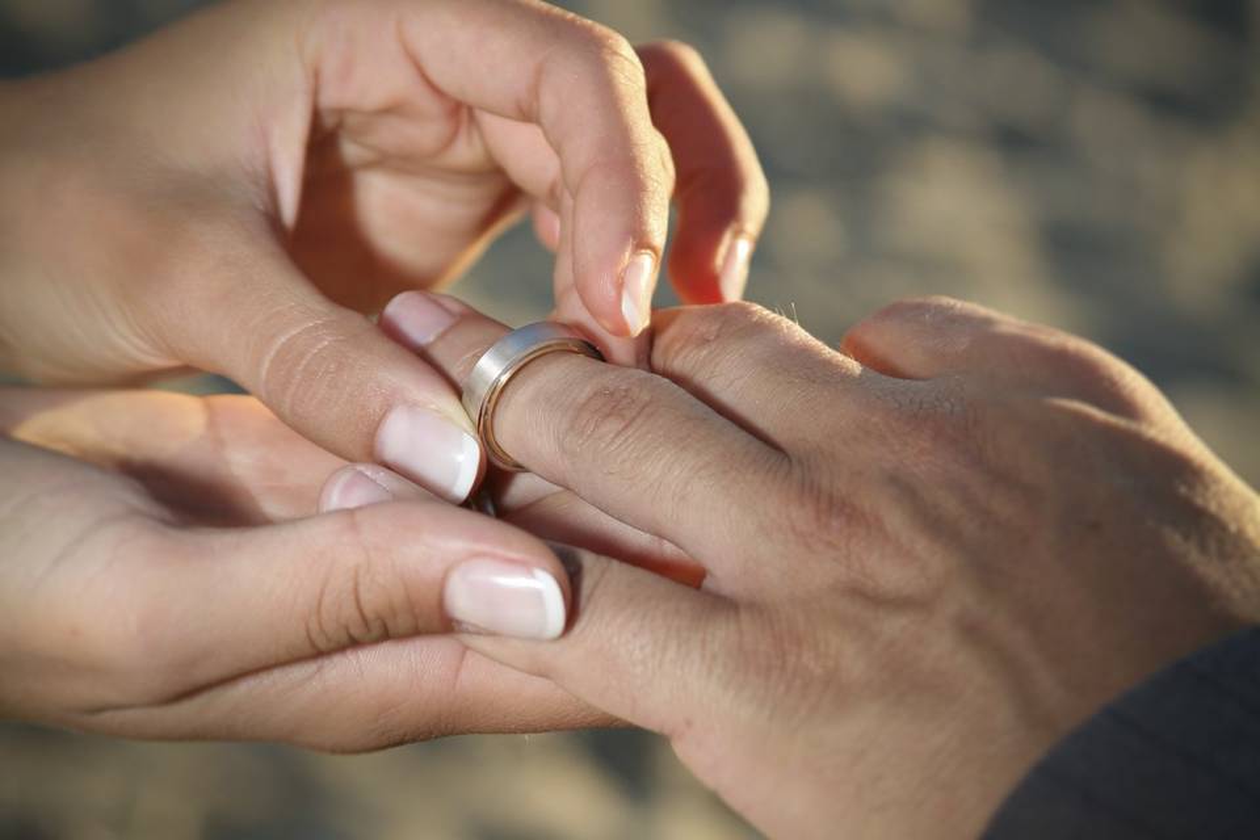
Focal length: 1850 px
> Check which of pixel 386,118 and pixel 887,435 is farther from the camera.
pixel 386,118
> what depth is pixel 563,364 at
Give it in inches. Roughly is fine. Spell it out.
eleven inches
> Report the depth value at the wedding ring located at 507,369. Give it in inches. Roughly is fine. Spell it out.
eleven inches
> Could you work out the distance between the wedding ring located at 507,369 and pixel 386,118 (inches)? Roughly is fine. Spell it out.
three inches
> Estimate the camera's range to pixel 1188,718. Give it in inches. Roughly is fine. Spell it out.
nine inches
> Distance from pixel 563,364 to pixel 1188,718 (inches)? Roughly is fine. Spell it out.
four inches
